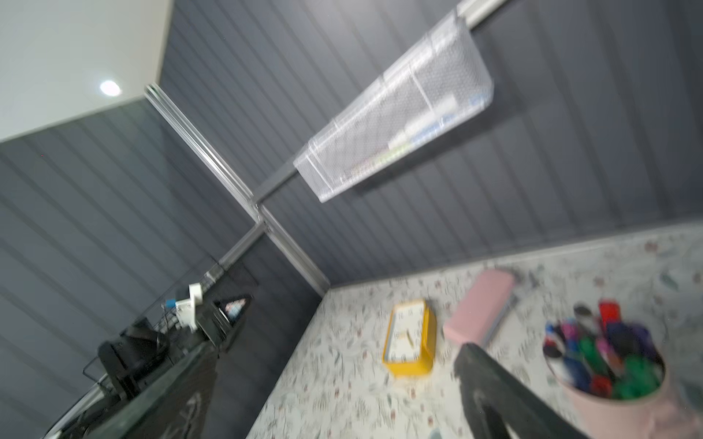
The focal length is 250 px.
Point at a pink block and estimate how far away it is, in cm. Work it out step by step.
Pixel: (474, 321)
Opposite edges: (459, 344), (503, 271)
Size in pixels = sqrt((503 - 459)^2 + (344 - 271)^2) = 85 px
Actual size ≈ 16.2 cm
Depth = focal length * actual size / size in pixels = 250 * 16.2 / 85 = 47.6 cm
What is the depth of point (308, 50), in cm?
52.3
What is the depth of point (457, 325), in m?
0.47
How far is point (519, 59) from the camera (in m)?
0.39
